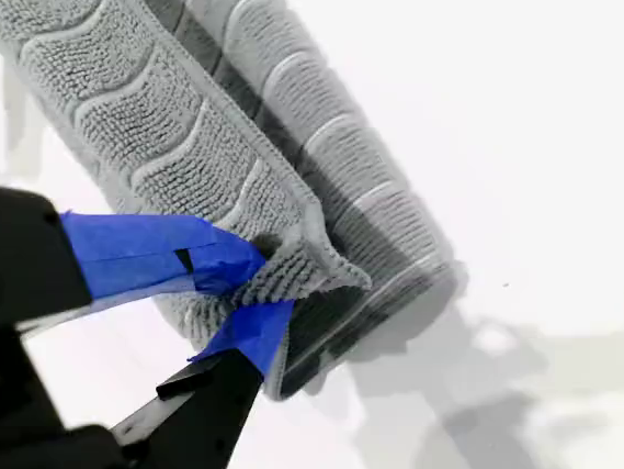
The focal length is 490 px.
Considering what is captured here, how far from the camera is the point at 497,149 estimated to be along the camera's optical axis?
14.3 cm

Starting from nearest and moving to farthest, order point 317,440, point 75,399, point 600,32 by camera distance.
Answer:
point 600,32, point 317,440, point 75,399

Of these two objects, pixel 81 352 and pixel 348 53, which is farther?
pixel 81 352

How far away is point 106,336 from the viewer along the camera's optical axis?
249 millimetres

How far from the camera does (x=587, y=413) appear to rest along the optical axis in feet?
0.47

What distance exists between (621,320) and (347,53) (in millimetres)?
112

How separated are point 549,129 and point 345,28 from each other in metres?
0.07

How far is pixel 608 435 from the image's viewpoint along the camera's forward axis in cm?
14.3

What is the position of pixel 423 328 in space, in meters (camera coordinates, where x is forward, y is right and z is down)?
(0.164, 0.037, 0.031)

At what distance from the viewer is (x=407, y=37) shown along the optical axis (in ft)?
0.49

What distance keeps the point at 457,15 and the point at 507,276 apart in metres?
0.08

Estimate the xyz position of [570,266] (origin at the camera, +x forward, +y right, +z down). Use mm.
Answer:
(138, 73, 9)

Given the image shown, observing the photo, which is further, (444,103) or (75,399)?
(75,399)

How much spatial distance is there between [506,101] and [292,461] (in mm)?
161

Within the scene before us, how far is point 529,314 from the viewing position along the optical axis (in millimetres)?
147

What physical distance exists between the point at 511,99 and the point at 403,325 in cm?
7.9

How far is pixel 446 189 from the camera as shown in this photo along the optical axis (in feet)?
0.50

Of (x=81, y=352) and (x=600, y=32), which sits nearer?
(x=600, y=32)

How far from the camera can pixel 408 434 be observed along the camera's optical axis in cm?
17.5

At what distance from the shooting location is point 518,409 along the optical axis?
0.15 m

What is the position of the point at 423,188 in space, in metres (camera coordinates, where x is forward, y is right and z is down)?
(0.153, 0.035, -0.014)

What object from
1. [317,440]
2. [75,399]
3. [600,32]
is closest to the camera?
[600,32]

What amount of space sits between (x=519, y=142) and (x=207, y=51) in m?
0.10
